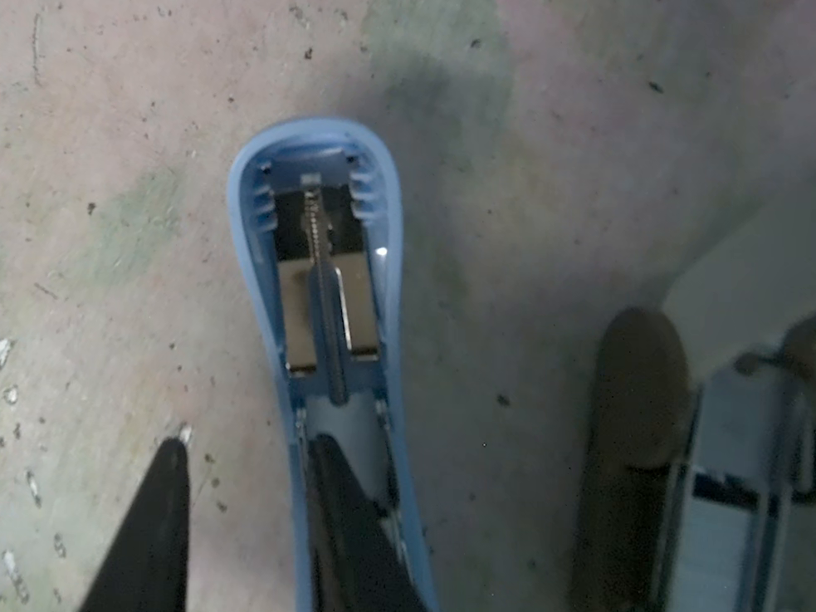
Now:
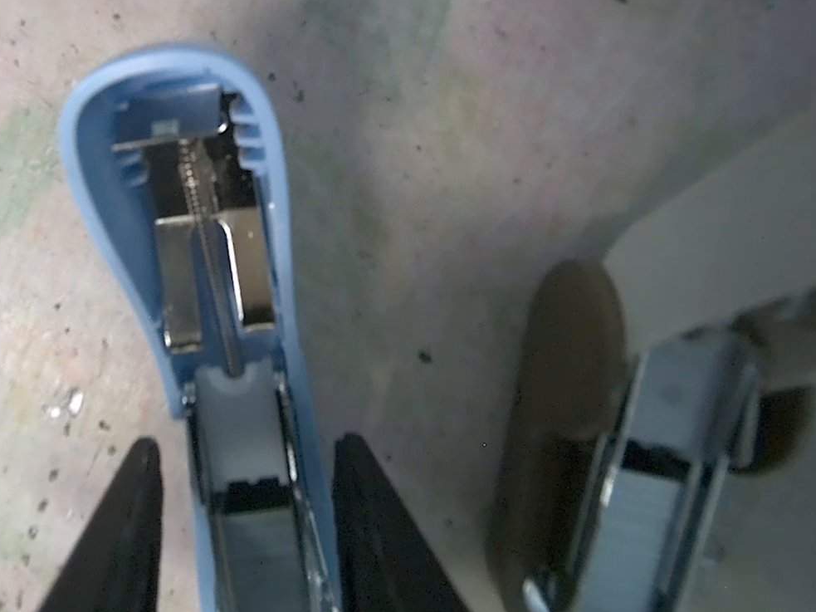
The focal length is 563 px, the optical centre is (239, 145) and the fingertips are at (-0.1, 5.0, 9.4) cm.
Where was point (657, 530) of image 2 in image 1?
[734, 560]
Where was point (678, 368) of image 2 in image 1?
[737, 402]
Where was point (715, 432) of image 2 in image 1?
[777, 462]
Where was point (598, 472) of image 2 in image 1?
[673, 501]
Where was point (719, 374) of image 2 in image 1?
[774, 406]
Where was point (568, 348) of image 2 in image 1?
[634, 387]
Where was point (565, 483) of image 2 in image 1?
[641, 518]
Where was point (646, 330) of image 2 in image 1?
[705, 356]
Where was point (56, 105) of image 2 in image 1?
[179, 170]
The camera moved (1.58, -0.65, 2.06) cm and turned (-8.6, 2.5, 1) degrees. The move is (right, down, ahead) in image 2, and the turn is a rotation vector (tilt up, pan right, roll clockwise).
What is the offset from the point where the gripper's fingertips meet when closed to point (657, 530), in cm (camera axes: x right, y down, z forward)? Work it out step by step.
Match in image 1: (734, 560)
Lens distortion: small
With the camera's turn undone = (734, 560) rotated by (8.6, -2.5, -1) degrees = (657, 423)
Disparity in y = 423 - 530 = -107 px
Pixels from centre = 423 - 145 = 278 px
Depth = (focal length * move down - pixels from centre * move ahead) / disparity = (563 * (-0.65) - 278 * 2.06) / (-107) = (-365.95 - 572.68) / (-107) = -938.63 / (-107) = 8.8 cm
Right of the camera ≈ 6.5 cm
Down from the camera ≈ 5.6 cm
From the fingertips = (right, down, depth) - fingertips = (6.5, 5.6, 8.8) - (-0.1, 5.0, 9.4) = (6.6, 0.6, -0.6) cm
If I closed now, would that point be between the fingertips? no
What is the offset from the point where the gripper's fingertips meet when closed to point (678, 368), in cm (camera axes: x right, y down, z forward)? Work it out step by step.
Match in image 1: (737, 402)
Lens distortion: small
With the camera's turn undone = (737, 402) rotated by (8.6, -2.5, -1) degrees = (674, 291)
Disparity in y = 291 - 368 = -77 px
Pixels from centre = 291 - 145 = 146 px
Depth = (focal length * move down - pixels from centre * move ahead) / disparity = (563 * (-0.65) - 146 * 2.06) / (-77) = (-365.95 - 300.76) / (-77) = -666.71 / (-77) = 8.7 cm
Right of the camera ≈ 6.8 cm
Down from the camera ≈ 3.2 cm
From the fingertips = (right, down, depth) - fingertips = (6.8, 3.2, 8.7) - (-0.1, 5.0, 9.4) = (6.9, -1.8, -0.7) cm
If I closed now, would that point be between the fingertips? no
